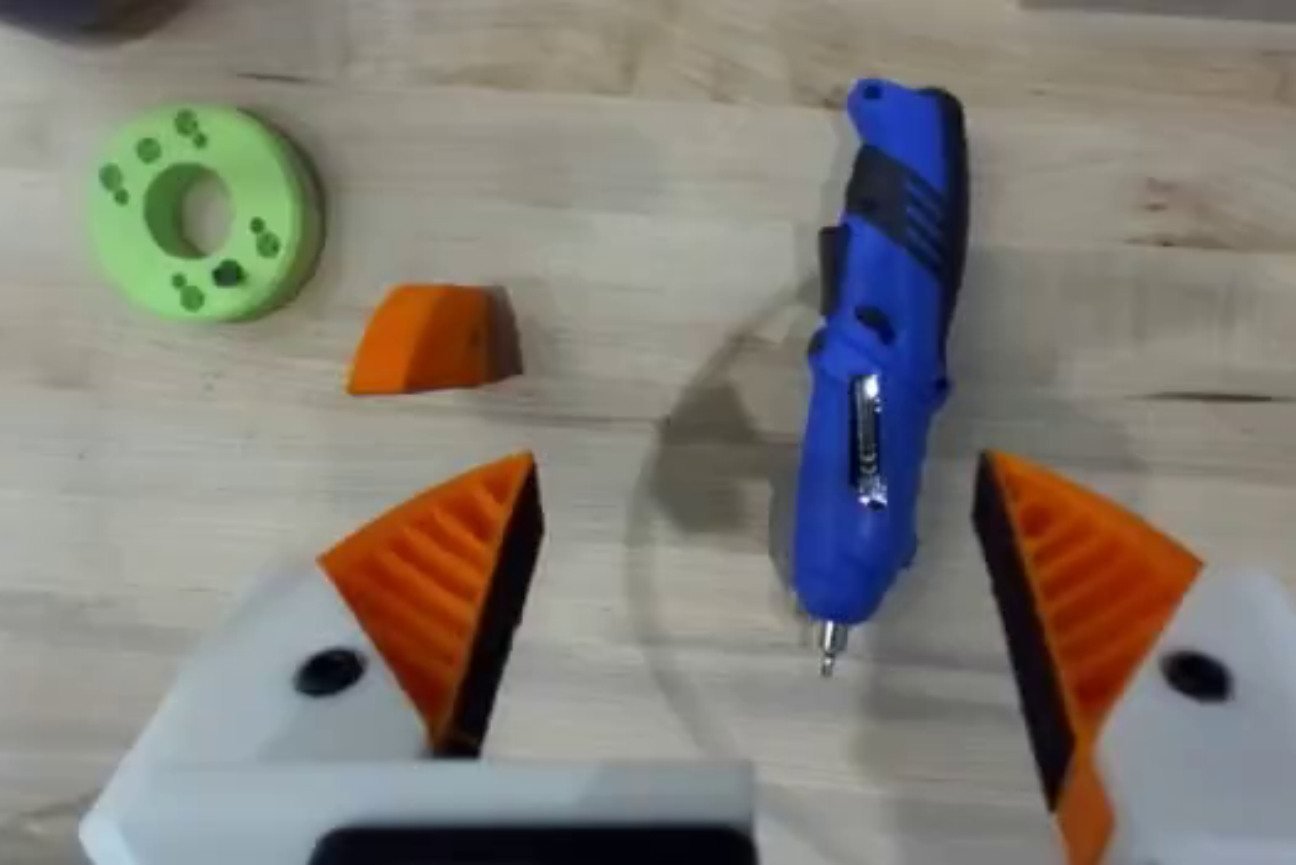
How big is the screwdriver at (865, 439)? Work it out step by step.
Actual span ≈ 21.8 cm
Endpoints: (836, 658), (914, 89)
Span in the image = √((914 - 836)² + (658 - 89)²) = 574 px
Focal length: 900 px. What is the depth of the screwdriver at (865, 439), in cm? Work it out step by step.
Distance = focal length · actual span / span in the image = 900 · 21.8 / 574 = 34.2 cm
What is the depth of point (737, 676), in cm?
38.2
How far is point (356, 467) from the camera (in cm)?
38.4
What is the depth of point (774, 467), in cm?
37.3
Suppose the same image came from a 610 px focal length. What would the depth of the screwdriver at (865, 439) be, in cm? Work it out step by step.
Distance = focal length · actual span / span in the image = 610 · 21.8 / 574 = 23.2 cm
